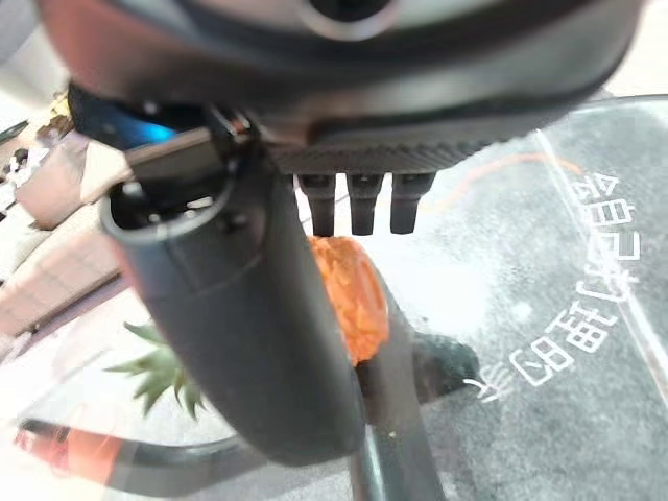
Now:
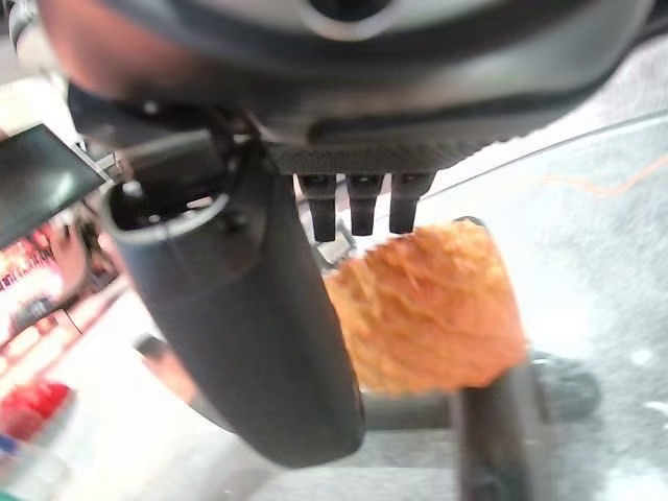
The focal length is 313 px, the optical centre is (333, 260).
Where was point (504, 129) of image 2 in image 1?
on the gripper
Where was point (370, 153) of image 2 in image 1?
on the gripper
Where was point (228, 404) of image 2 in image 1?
on the gripper
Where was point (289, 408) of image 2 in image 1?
on the gripper
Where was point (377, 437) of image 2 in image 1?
[271, 469]
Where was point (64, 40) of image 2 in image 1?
on the gripper
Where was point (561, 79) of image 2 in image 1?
on the gripper
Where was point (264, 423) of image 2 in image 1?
on the gripper
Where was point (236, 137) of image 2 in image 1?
on the gripper
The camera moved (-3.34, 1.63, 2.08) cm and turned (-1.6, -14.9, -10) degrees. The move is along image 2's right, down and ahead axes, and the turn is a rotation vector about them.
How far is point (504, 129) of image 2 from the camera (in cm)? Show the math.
Same point in image 1: it moves with the camera, so can't triangulate
Depth by eye ~ 5.9 cm
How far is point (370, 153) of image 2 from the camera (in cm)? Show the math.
Same point in image 1: it moves with the camera, so can't triangulate
Depth by eye ~ 6.7 cm
